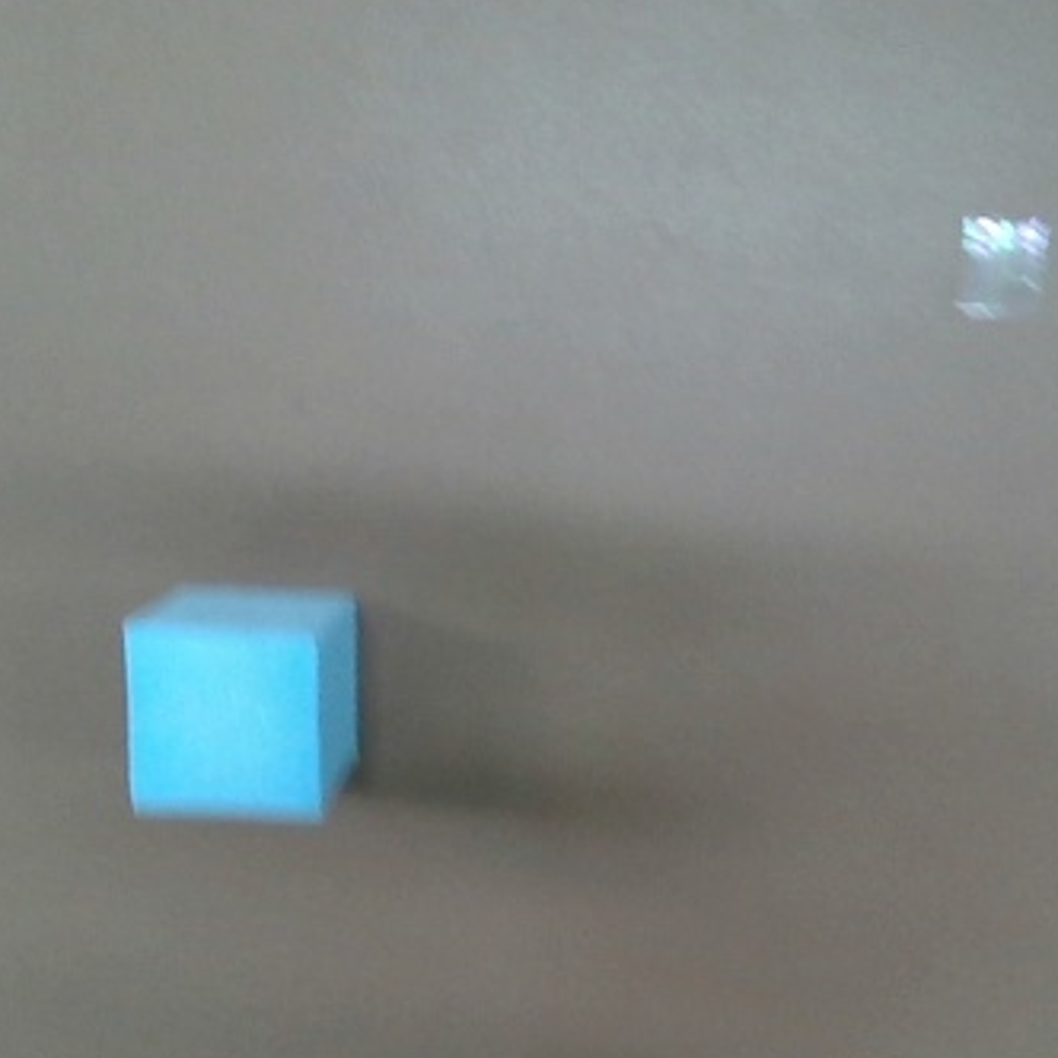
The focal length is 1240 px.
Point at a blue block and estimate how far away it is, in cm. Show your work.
Pixel: (240, 673)
Edges: (129, 704), (355, 704)
Size in pixels = 355 - 129 = 226 px
Actual size ≈ 7.4 cm
Distance = focal length * actual size / size in pixels = 1240 * 7.4 / 226 = 40.6 cm
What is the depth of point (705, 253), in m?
0.395
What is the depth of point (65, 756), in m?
0.455
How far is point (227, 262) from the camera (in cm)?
40.4
